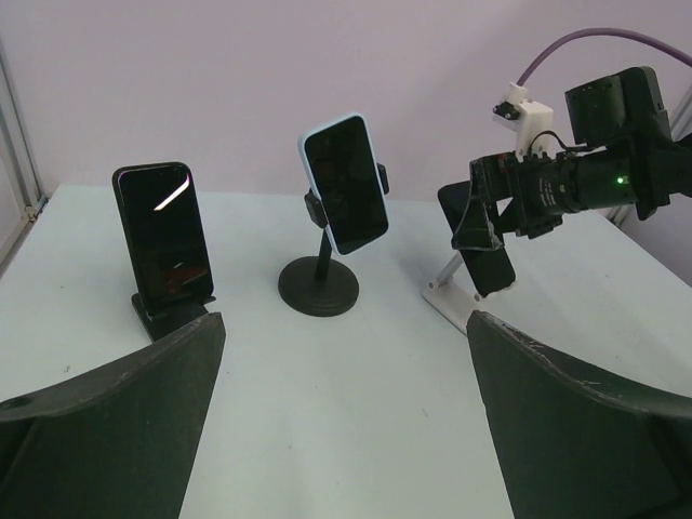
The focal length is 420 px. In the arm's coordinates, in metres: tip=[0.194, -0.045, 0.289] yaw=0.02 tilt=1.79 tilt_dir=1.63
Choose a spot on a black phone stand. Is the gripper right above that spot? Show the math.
Black phone stand: at (159, 324)
Where the gripper would land: below the image
Error right in the image ~ -0.170 m
Error up in the image ~ 0.230 m
Image right, in the arm's axes = (cos(yaw), sin(yaw)) = (cos(0.02), sin(0.02)) = (1.000, 0.020)
Image up, in the arm's axes = (-sin(yaw), cos(yaw)) = (-0.020, 1.000)
Move = error right * image right + error up * image up = -0.170 * (1.000, 0.020) + 0.230 * (-0.020, 1.000) = (-0.175, 0.227) m
New position = tip + move = (0.194, -0.045) + (-0.175, 0.227) = (0.019, 0.182) m
Length of the move = sqrt((-0.175)**2 + 0.227**2) = 0.287 m
Lined up (within 0.02 m)? 0.287 >= 0.02, so no
